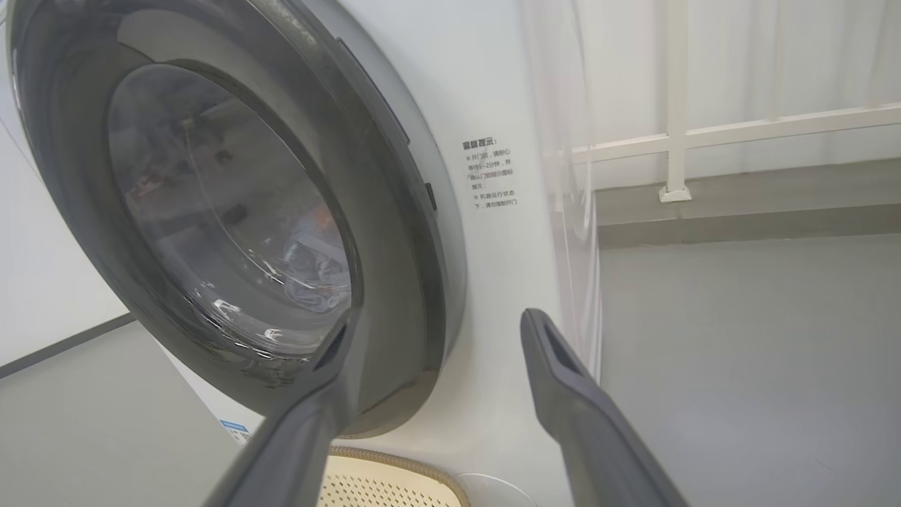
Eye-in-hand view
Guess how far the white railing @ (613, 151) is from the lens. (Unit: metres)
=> Close to 1.082 m.
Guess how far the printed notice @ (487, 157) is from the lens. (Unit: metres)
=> Close to 0.253 m.
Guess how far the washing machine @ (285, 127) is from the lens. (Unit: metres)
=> Close to 0.247 m.
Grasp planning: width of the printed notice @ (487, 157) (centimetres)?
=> 3.1 cm or so.
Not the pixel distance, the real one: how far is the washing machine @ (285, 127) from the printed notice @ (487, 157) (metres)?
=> Best guess: 0.133 m.
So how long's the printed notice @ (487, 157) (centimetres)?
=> Approximately 4.7 cm.
